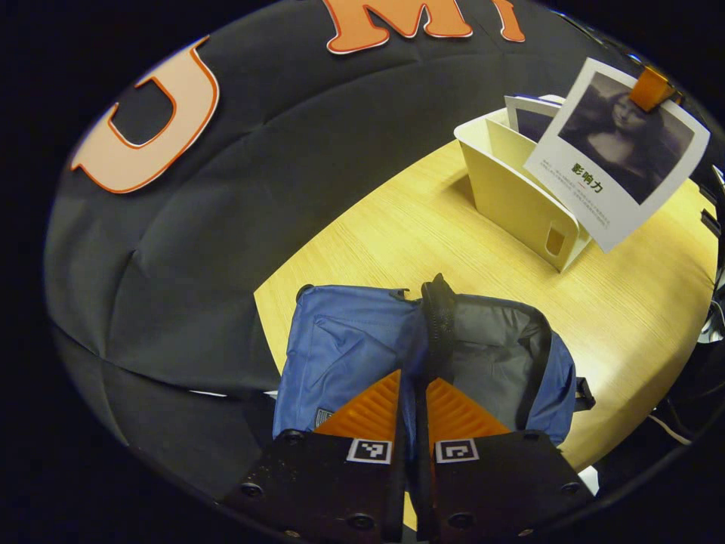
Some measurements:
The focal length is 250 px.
[request] distance camera the spot at (439, 187)
Give it in millimeters. A rough figure will do. Spell it out.
[reply] Five hundred thirty-one millimetres
[request] I need the actual distance from the spot at (285, 389) to the spot at (375, 245), not the on-screen one. Give it in millimeters. A rough figure will do. Spell it out.
[reply] Three hundred seventy-six millimetres
[request] What's the depth of the spot at (343, 346) in this frame, in millimeters? A rough figure will do. Spell it out.
[reply] Three hundred twenty-nine millimetres
[request] What's the as-the-crow-flies distance from the spot at (439, 263) to the spot at (538, 376), in millimeters? A rough figure will do. Spell it out.
[reply] Two hundred eighty-seven millimetres
[request] Which one is closer up, the spot at (439, 263) or the spot at (375, 245)?
[reply] The spot at (439, 263)
